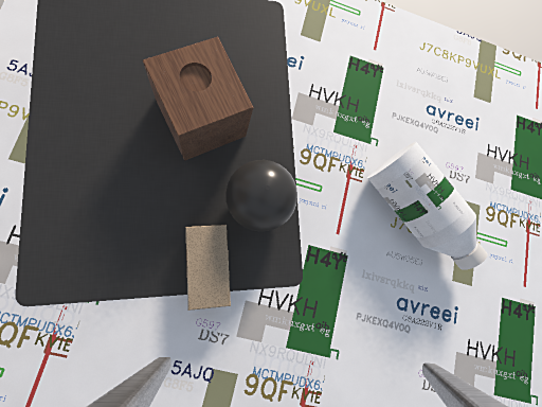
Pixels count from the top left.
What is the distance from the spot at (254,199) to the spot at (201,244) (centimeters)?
6.6
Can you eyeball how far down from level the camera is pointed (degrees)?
75
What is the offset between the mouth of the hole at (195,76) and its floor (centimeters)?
0.5
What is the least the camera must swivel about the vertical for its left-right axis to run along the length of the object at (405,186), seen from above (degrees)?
51
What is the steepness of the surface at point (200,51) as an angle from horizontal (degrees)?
0
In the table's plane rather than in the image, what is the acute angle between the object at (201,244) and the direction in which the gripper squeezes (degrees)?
84
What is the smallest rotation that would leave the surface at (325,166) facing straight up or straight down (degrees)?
0
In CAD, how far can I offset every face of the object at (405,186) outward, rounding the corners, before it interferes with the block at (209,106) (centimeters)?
13.5
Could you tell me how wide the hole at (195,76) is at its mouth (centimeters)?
2.7
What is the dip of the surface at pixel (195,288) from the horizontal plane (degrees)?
0
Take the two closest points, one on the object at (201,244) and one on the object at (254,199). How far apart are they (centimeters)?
0.9
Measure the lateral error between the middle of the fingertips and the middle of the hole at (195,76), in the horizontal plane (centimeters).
20.3
